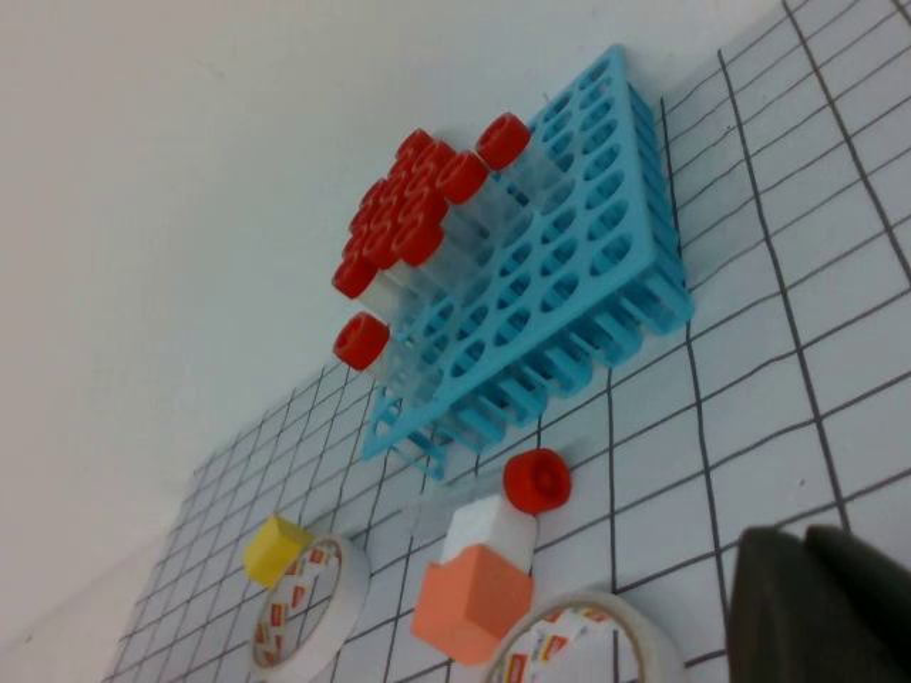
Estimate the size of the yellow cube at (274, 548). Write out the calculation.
True size ~ 4.1 cm
Edge pixels: (251, 576), (293, 525)
Size in pixels = sqrt((293 - 251)**2 + (576 - 525)**2) = 66 px
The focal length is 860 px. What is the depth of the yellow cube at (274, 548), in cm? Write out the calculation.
Depth = focal length * true size / size in pixels = 860 * 4.1 / 66 = 53.4 cm
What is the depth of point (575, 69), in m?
0.584
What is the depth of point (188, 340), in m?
0.787
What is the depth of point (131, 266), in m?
0.732
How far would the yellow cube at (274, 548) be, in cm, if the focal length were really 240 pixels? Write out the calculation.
Depth = focal length * true size / size in pixels = 240 * 4.1 / 66 = 14.9 cm
